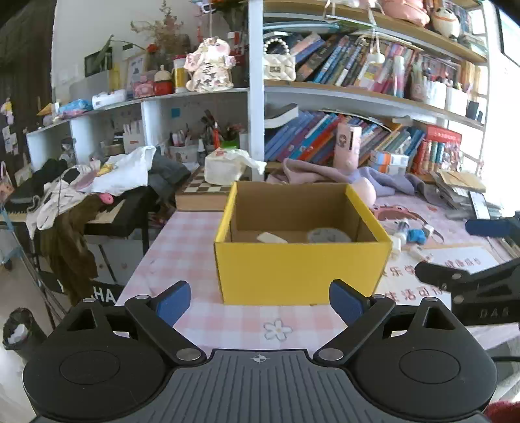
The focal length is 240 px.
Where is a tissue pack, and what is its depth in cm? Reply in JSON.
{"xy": [224, 167], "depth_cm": 60.1}
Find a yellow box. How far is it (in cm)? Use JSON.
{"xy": [302, 270], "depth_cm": 31.4}
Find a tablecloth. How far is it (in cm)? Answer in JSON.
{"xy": [182, 250], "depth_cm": 47.1}
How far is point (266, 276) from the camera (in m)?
0.321
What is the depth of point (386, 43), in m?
0.586
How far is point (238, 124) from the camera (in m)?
0.838
